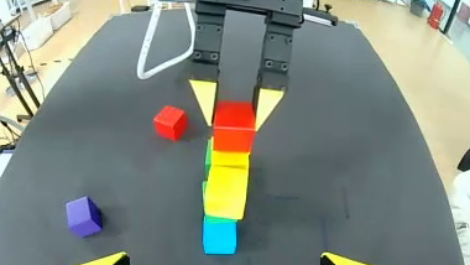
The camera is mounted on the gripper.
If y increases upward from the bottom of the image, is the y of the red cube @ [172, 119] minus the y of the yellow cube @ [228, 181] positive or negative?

positive

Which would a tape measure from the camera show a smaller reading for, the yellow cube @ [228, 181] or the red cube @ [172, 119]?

the yellow cube

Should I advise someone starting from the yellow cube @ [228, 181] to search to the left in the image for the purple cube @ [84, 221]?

yes

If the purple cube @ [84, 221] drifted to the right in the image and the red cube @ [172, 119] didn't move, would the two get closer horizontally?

yes

